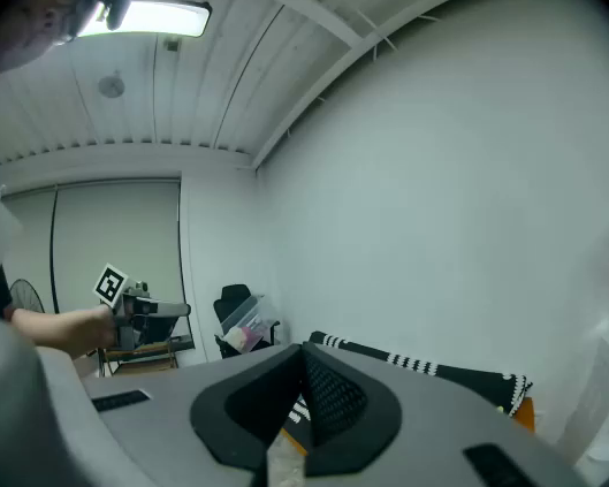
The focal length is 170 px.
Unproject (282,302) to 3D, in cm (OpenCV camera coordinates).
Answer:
(-26.9, 71.5, 203.1)

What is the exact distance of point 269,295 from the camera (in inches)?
84.69

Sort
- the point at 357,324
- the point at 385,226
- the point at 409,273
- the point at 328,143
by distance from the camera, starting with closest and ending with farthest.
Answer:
the point at 409,273 → the point at 385,226 → the point at 357,324 → the point at 328,143

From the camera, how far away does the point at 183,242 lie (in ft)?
5.675

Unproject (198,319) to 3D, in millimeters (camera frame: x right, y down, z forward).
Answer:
(-1188, 827, 1650)

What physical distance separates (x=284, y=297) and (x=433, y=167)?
1.853 meters

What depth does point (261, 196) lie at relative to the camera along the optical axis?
232.4 centimetres

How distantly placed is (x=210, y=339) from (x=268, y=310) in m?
0.811

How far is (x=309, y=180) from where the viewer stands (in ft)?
5.234

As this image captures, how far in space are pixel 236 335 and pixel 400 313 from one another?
1364 mm

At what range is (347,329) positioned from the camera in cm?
123.8

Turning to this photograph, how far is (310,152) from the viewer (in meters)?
1.576

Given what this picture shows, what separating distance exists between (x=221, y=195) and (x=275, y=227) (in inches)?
32.13

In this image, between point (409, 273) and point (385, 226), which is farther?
point (385, 226)

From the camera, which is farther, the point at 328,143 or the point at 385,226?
the point at 328,143

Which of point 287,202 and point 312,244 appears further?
point 287,202

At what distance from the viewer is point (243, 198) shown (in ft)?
7.291

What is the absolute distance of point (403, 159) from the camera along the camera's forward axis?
89.4 cm

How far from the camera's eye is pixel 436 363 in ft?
2.262

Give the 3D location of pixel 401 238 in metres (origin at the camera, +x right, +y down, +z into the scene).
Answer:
(0.558, -0.034, 0.930)

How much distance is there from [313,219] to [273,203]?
2.680 ft

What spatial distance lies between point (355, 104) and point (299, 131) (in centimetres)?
71.9

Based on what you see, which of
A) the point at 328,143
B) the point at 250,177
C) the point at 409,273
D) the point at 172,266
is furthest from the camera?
the point at 250,177
